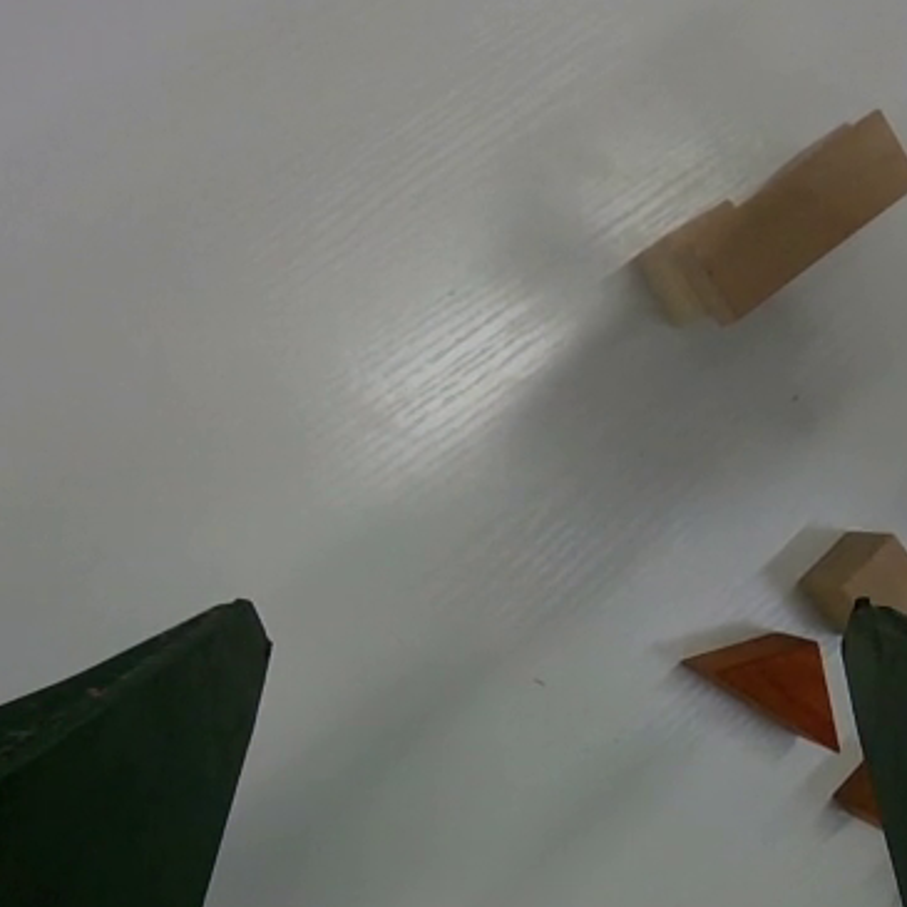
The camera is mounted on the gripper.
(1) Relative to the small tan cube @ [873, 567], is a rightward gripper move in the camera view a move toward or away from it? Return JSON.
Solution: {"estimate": "toward"}
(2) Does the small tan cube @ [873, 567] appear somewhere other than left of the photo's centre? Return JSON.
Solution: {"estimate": "yes"}
